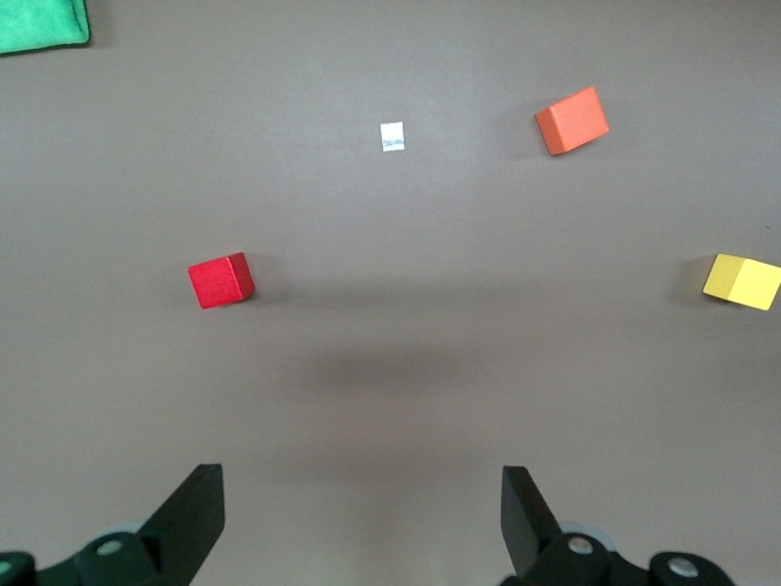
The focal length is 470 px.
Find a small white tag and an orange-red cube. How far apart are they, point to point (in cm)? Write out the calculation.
Small white tag: at (393, 137), depth ~ 52.7 cm
Orange-red cube: at (572, 120), depth ~ 47.7 cm
Gap across the image ~ 18.2 cm
Depth gap = 52.7 - 47.7 = 5.0 cm
Total distance = sqrt(gap across the image**2 + depth gap**2) = sqrt(18.2**2 + 5.0**2) = 18.9 cm
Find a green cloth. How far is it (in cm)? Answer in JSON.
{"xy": [44, 23], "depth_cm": 48.0}
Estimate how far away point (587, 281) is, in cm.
56.8
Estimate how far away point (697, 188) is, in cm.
54.5
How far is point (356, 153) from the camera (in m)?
0.531
